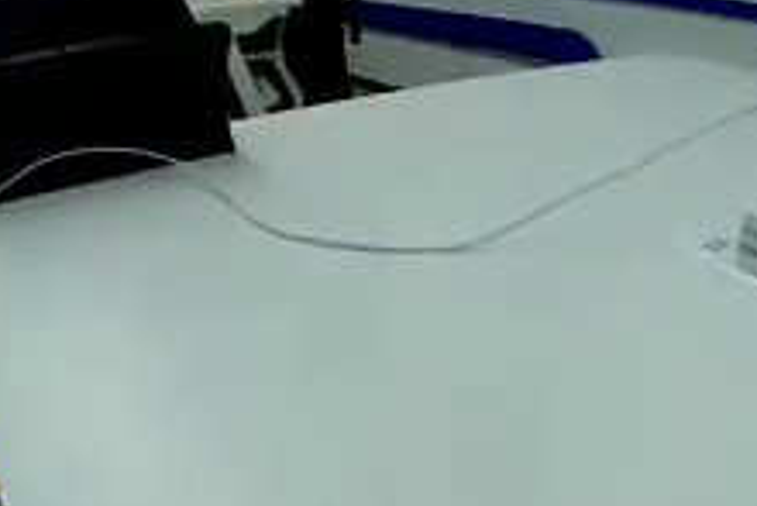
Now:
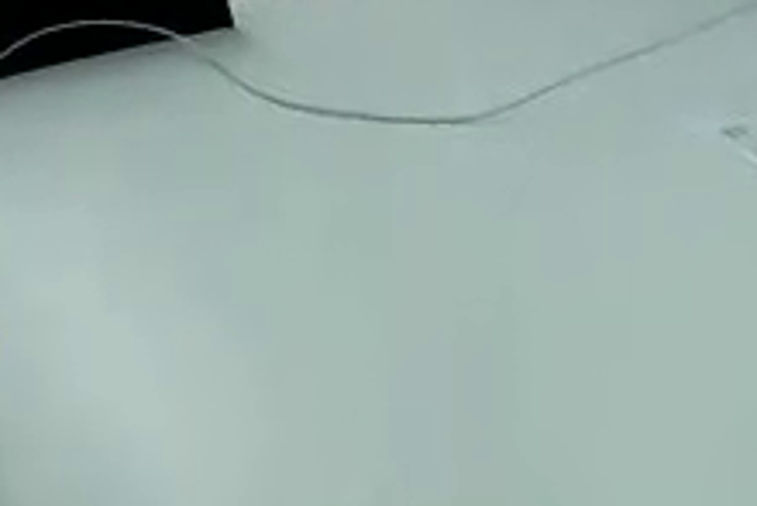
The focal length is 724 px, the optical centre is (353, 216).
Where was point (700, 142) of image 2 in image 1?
[682, 258]
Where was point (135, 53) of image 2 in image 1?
[140, 179]
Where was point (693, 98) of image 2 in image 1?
[677, 211]
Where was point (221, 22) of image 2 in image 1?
[223, 147]
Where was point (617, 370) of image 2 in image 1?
[593, 491]
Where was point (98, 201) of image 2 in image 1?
[108, 332]
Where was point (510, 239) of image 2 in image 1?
[496, 368]
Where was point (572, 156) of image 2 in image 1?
[558, 281]
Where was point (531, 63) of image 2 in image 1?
[521, 185]
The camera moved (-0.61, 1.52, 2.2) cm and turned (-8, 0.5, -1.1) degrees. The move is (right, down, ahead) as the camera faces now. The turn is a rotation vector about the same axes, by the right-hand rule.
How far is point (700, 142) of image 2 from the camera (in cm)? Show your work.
Same point in image 1: (682, 258)
Lens distortion: too large to triangulate
Depth ≈ 38.2 cm
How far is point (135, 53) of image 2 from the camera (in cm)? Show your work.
Same point in image 1: (140, 179)
Lens distortion: too large to triangulate
Depth ≈ 55.2 cm
